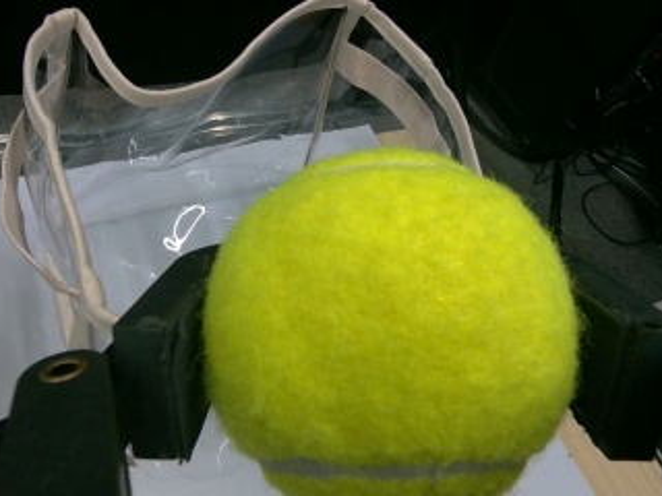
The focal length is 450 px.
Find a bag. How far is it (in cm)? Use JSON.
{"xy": [127, 201], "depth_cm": 40.6}
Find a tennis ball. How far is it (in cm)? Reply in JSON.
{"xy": [392, 323], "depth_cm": 5.9}
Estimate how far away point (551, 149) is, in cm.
156.5
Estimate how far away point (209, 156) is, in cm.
44.9
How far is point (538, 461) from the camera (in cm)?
36.8
